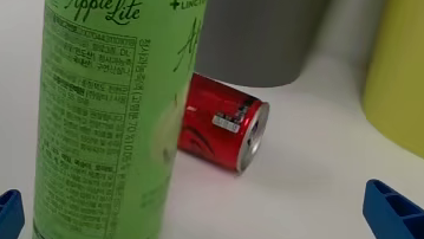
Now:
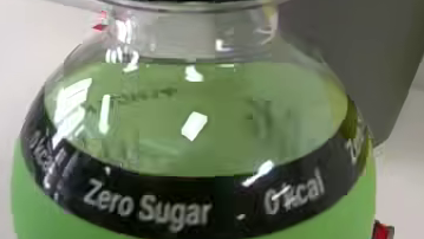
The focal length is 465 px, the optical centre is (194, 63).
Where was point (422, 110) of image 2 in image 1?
[325, 68]
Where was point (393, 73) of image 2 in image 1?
[297, 25]
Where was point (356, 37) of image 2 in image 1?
out of view
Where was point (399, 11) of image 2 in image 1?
out of view
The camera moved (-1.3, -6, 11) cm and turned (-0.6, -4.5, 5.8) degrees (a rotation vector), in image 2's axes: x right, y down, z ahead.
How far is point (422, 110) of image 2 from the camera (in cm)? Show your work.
Match in image 1: (325, 68)
Lens distortion: small
Without the rotation = (325, 68) rotated by (0.6, 4.5, -5.8) degrees = (365, 48)
Parallax in y = 48 - 110 = -62 px
Pixels from centre = 48 - 63 = -15 px
Depth = (focal length * move down - pixels from centre * move ahead) / parallax = (465 * (-6) - (-15) * 11) / (-62) = (-2790 - (-165)) / (-62) = -2625 / (-62) = 42.3 cm
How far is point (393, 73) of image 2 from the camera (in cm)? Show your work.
Match in image 1: (297, 25)
Lens distortion: small
Without the rotation = (297, 25) rotated by (0.6, 4.5, -5.8) degrees = (331, 7)
Parallax in y = 7 - 73 = -66 px
Pixels from centre = 7 - 63 = -56 px
Depth = (focal length * move down - pixels from centre * move ahead) / parallax = (465 * (-6) - (-56) * 11) / (-66) = (-2790 - (-616)) / (-66) = -2174 / (-66) = 32.9 cm
